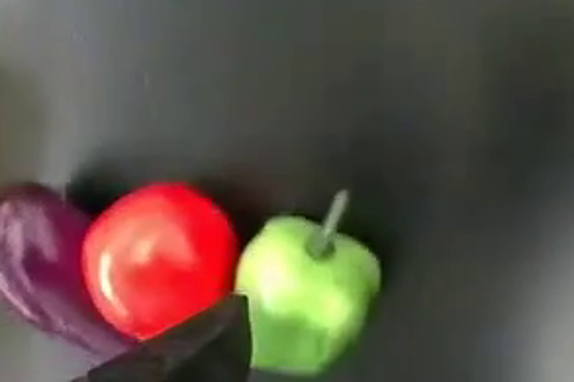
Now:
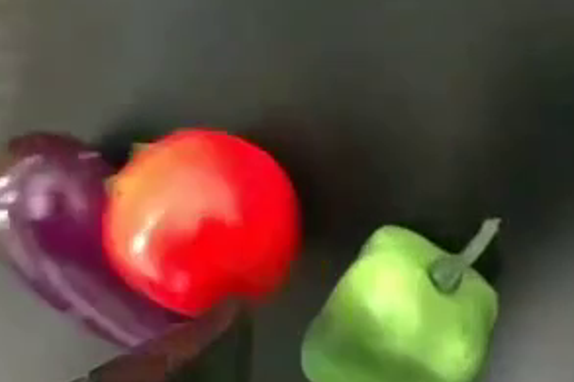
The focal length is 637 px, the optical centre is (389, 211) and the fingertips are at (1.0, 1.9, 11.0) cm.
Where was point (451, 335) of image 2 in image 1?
[330, 293]
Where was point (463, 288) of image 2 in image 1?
[337, 254]
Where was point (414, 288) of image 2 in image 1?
[293, 261]
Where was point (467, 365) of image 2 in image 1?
[346, 314]
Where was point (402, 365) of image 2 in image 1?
[289, 322]
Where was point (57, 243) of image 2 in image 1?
[41, 278]
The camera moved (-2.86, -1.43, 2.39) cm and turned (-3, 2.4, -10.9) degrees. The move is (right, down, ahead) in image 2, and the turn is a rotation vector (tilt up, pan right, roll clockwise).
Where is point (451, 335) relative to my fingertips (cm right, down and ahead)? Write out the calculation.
Same point in image 1: (330, 293)
Lens distortion: small
Without the rotation = (330, 293) rotated by (3, -2.4, 10.9) degrees = (292, 245)
Disparity in x = 292 − 451 = -159 px
Pixels from centre = 292 − 389 = -97 px
Depth = (focal length × move right − pixels from centre × move ahead) / disparity = (637 × (-2.86) − (-97) × 2.39) / (-159) = (-1821.82 − (-231.83)) / (-159) = -1589.99 / (-159) = 10.0 cm
Right of the camera = (x − centre x) × depth / focal length = (451 − 389) × 10.0 / 637 = 1.0 cm
Down from the camera = (y − centre y) × depth / focal length = (335 − 211) × 10.0 / 637 = 1.9 cm
Offset = (right, down, depth) − fingertips = (1.0, 1.9, 10.0) − (1.0, 1.9, 11.0) = (0.0, 0.0, -1.0) cm
Between the fingers? yes
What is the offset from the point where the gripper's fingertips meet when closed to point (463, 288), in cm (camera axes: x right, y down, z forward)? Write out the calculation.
Same point in image 1: (337, 254)
Lens distortion: small
Without the rotation = (337, 254) rotated by (3, -2.4, 10.9) degrees = (306, 208)
Disparity in x = 306 − 463 = -157 px
Pixels from centre = 306 − 389 = -83 px
Depth = (focal length × move right − pixels from centre × move ahead) / disparity = (637 × (-2.86) − (-83) × 2.39) / (-157) = (-1821.82 − (-198.37)) / (-157) = -1623.45 / (-157) = 10.3 cm
Right of the camera = (x − centre x) × depth / focal length = (463 − 389) × 10.3 / 637 = 1.2 cm
Down from the camera = (y − centre y) × depth / focal length = (288 − 211) × 10.3 / 637 = 1.2 cm
Offset = (right, down, depth) − fingertips = (1.2, 1.2, 10.3) − (1.0, 1.9, 11.0) = (0.2, -0.7, -0.7) cm
Between the fingers? yes
